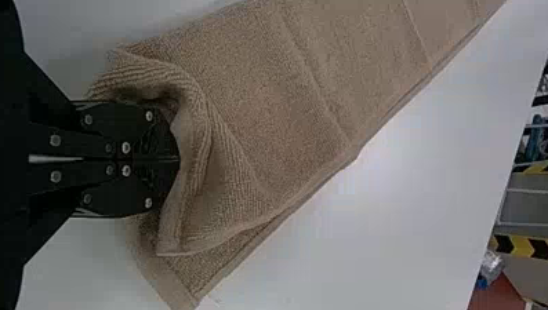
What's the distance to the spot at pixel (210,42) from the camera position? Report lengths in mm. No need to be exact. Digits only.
223
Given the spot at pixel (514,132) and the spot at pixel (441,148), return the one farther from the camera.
spot at pixel (514,132)
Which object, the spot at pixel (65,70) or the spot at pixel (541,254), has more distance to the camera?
spot at pixel (541,254)
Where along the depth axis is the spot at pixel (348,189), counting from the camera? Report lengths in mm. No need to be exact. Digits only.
291
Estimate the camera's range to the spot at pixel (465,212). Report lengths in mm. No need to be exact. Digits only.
401
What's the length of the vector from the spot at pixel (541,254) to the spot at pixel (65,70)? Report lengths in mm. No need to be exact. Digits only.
2443
